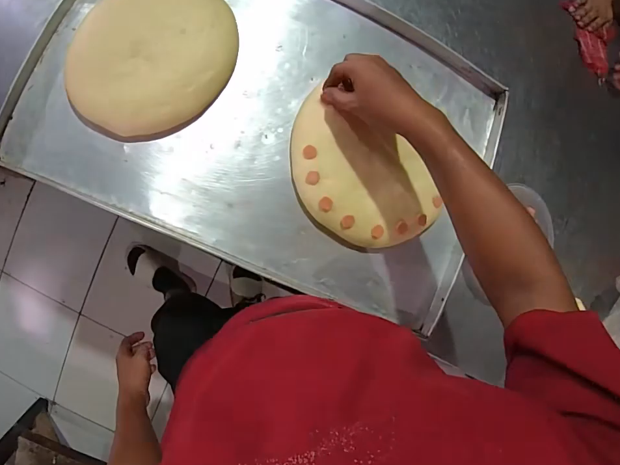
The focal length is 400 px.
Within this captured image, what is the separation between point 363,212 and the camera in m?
0.529

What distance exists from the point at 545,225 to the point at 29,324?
1610 millimetres

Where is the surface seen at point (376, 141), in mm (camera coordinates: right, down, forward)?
(89, -123, 525)

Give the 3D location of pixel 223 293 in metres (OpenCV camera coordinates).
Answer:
(-0.294, 0.207, 1.338)

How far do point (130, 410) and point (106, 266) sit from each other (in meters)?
0.893

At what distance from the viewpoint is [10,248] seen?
1182 mm

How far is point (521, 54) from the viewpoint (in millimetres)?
644

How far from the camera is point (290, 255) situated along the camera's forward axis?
542 mm

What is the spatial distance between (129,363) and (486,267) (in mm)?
554

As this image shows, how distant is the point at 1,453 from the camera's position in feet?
2.739

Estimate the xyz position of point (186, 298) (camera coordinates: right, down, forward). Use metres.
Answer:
(-0.280, 0.147, 0.874)

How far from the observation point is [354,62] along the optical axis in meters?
0.449

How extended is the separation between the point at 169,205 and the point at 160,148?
7.9cm

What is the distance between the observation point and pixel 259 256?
1.743 ft

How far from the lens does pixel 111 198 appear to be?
1.583ft

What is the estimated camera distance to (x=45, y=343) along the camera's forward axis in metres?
1.228

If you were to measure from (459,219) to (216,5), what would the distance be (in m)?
0.420

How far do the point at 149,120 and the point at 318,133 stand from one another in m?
0.220
